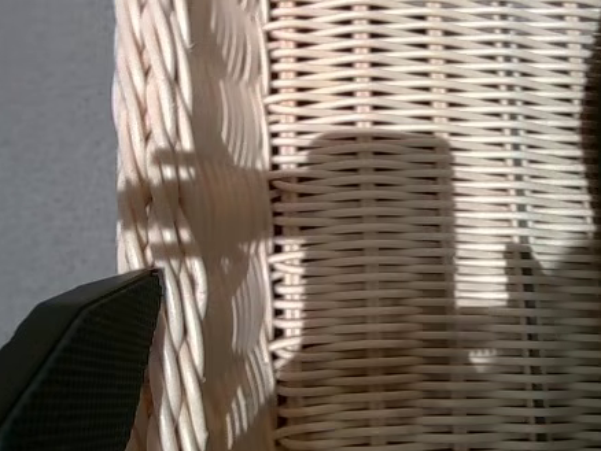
Query: Taking pixel (147, 295) as the reference, how far behind it is pixel (29, 202) in depth (m)? Use a full sentence.
Result: From the viewpoint, pixel (29, 202) is farther than pixel (147, 295) by approximately 0.454 metres.
Query: Report the depth value at pixel (113, 331). Answer in m. Use a full sentence.
Result: The camera sees pixel (113, 331) at a depth of 0.091 metres.
Query: Is pixel (450, 315) nearer to the camera than pixel (17, 115), or the other way round? Use a full sentence.
Result: Of the two, pixel (17, 115) and pixel (450, 315), the one nearest the camera is pixel (450, 315).
Query: Pixel (26, 76) or pixel (399, 372), farther from camera? Use a full sentence.
Result: Comparing how far pixel (26, 76) and pixel (399, 372) are from the camera, the farther is pixel (26, 76).
Query: Estimate the true distance between pixel (113, 331) and pixel (399, 372). Answer in m. Use a full sentence.
Result: The vector from pixel (113, 331) to pixel (399, 372) has a length of 0.105 metres.
Query: Pixel (26, 76) to pixel (29, 202), how far (m)? Use a full sentence.
Result: A string stretched from pixel (26, 76) to pixel (29, 202) would measure 0.132 metres.
Query: How far does pixel (450, 315) sit from pixel (17, 115) (m)? Use a full sentence.
Result: A string stretched from pixel (17, 115) to pixel (450, 315) would measure 0.541 metres.
